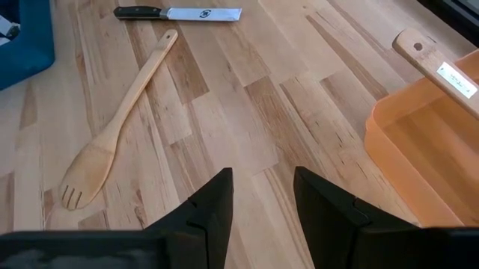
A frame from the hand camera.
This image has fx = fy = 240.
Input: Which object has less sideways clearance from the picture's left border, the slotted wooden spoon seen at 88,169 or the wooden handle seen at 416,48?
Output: the slotted wooden spoon
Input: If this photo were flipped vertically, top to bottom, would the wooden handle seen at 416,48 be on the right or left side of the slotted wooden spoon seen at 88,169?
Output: right
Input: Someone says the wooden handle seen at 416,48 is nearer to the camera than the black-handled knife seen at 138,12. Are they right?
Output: yes
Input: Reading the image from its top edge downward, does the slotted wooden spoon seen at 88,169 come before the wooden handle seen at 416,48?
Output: no
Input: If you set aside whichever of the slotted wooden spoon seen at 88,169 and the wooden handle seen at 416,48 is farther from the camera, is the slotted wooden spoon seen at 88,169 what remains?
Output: no
